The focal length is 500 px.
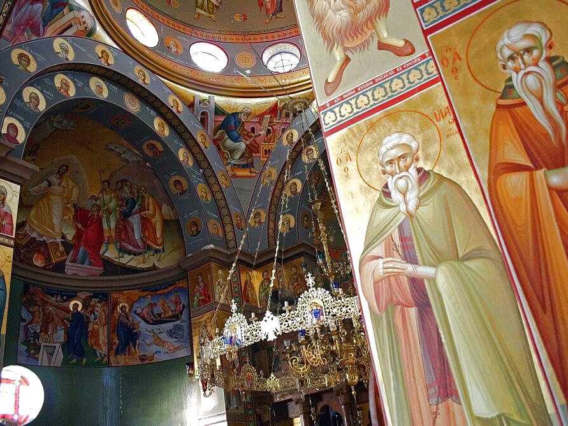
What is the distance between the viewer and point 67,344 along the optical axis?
1118 centimetres

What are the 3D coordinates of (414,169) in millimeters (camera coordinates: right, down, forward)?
(1201, -403, 4595)

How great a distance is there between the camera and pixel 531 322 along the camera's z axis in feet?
12.2

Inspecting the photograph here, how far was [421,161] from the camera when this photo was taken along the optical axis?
4.57m

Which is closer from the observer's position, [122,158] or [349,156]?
[349,156]

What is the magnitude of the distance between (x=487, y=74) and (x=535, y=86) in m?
0.42

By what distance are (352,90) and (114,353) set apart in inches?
366

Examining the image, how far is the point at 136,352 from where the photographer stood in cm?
1195

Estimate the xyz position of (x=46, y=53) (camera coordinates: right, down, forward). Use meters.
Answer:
(-4.60, -3.09, 9.52)

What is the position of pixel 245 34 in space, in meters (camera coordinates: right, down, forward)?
(-1.16, -5.29, 14.70)

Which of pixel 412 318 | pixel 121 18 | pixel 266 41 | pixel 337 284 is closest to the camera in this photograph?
pixel 412 318

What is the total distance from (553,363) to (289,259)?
390 inches

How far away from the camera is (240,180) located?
1373 centimetres

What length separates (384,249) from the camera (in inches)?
180

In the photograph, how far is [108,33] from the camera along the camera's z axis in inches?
442

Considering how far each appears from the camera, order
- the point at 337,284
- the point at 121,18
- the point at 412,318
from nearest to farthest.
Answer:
the point at 412,318 → the point at 337,284 → the point at 121,18

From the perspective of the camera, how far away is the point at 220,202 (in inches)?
511

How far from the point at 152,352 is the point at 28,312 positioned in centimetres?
297

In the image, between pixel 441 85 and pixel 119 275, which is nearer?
pixel 441 85

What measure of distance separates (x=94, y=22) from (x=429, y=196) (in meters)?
9.38

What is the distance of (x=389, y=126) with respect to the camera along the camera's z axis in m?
4.84

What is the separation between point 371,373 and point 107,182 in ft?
33.1
